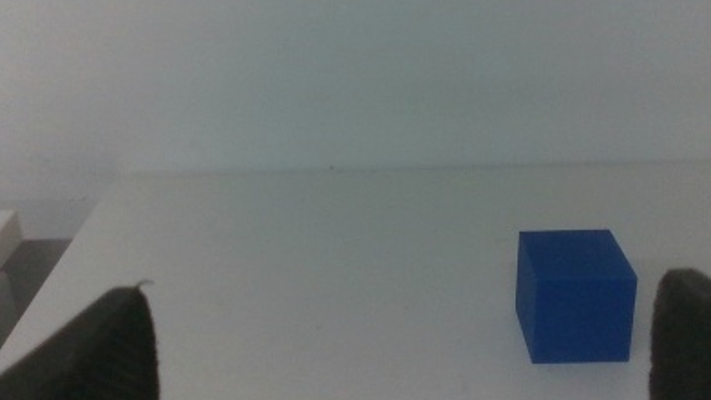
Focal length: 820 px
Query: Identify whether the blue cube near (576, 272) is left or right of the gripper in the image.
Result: right
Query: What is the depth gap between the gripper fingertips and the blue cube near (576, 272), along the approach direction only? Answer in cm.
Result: approximately 26.2 centimeters
